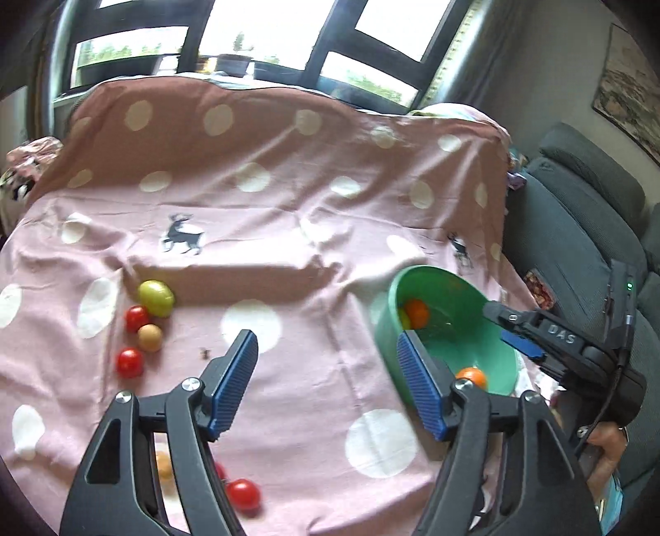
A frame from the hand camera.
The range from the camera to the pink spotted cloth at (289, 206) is 0.440 m.
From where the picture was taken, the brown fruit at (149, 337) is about 0.190 m away.
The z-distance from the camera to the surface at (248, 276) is 0.286 m.
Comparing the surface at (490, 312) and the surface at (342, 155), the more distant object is the surface at (342, 155).
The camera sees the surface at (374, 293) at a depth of 0.342 m.
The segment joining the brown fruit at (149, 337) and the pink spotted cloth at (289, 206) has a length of 0.321 m.
